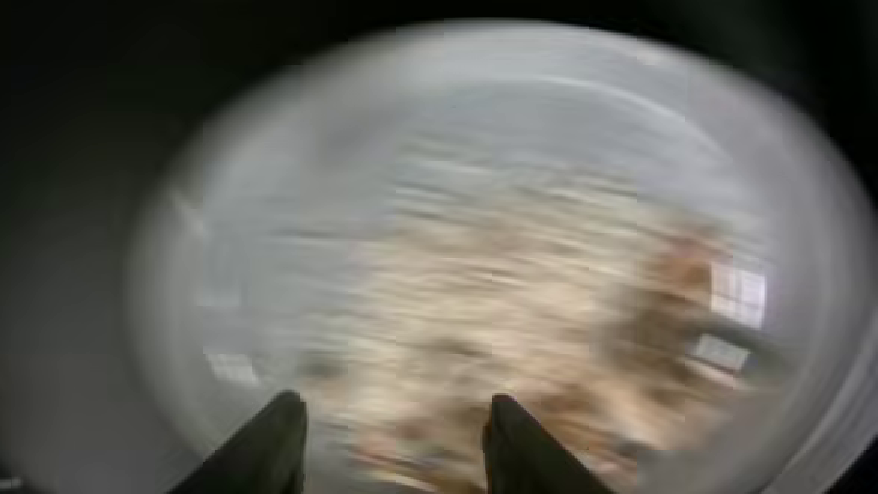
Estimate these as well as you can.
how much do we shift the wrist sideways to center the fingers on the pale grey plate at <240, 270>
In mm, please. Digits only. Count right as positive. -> -48
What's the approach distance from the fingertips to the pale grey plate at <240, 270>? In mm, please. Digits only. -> 62
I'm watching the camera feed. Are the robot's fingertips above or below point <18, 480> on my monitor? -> above
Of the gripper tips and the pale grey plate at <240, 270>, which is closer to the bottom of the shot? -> the gripper tips
